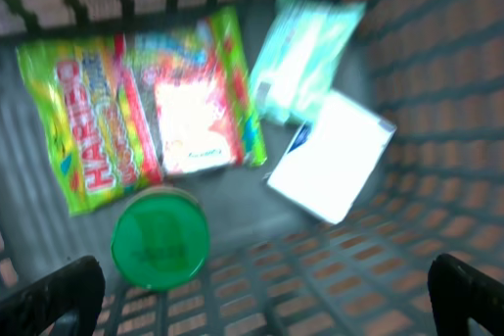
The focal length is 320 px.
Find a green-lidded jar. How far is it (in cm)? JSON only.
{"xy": [160, 246], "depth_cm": 21.6}
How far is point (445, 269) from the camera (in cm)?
8.6
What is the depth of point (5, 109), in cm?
25.9
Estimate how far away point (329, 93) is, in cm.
30.8
